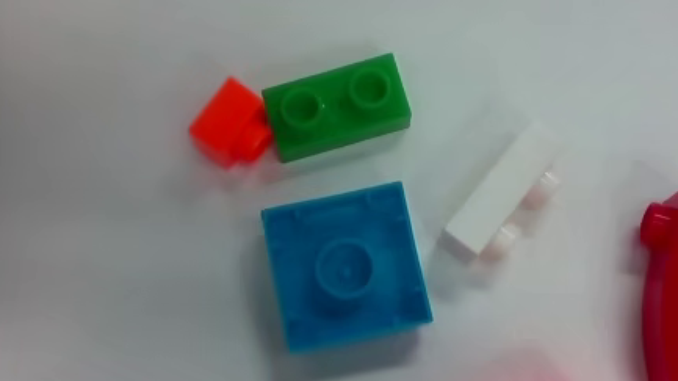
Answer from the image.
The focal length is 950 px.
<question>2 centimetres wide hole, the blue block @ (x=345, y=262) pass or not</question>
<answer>No</answer>
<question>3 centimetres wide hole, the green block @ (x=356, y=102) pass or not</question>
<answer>Yes</answer>
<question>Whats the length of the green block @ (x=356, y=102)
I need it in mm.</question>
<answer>Approximately 31 millimetres</answer>
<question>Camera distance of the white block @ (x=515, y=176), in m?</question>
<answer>Approximately 0.208 metres</answer>
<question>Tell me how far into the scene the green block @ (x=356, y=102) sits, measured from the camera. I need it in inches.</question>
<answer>Approximately 8.4 inches</answer>
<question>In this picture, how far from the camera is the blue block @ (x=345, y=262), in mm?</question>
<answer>Approximately 210 millimetres</answer>
